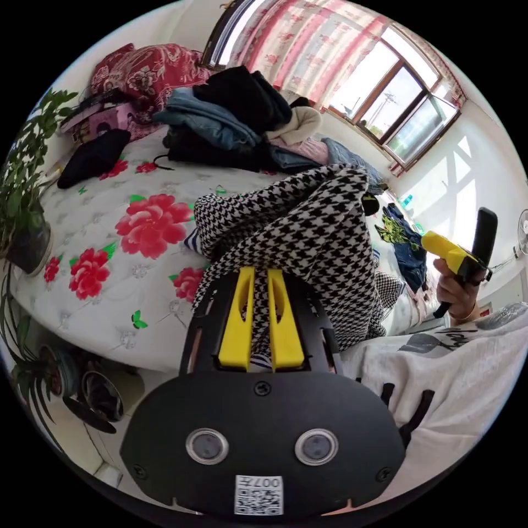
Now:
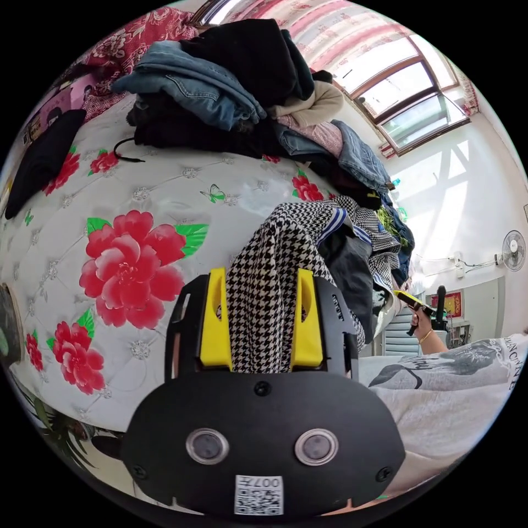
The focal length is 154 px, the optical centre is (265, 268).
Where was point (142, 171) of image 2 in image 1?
[171, 175]
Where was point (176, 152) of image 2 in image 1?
[197, 166]
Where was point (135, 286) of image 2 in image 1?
[152, 232]
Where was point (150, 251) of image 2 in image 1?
[169, 215]
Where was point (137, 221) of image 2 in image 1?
[164, 199]
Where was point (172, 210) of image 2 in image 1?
[188, 196]
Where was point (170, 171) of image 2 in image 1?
[191, 176]
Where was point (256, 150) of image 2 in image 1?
[254, 166]
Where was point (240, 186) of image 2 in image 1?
[238, 187]
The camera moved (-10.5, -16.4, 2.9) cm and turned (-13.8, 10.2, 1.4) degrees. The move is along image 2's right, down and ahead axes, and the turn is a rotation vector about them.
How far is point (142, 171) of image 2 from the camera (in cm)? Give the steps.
Match in image 1: (171, 175)
Lens distortion: too large to triangulate
Depth by eye ≈ 21.4 cm
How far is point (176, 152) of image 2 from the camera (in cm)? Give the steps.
Match in image 1: (197, 166)
Lens distortion: too large to triangulate
Depth by eye ≈ 26.1 cm
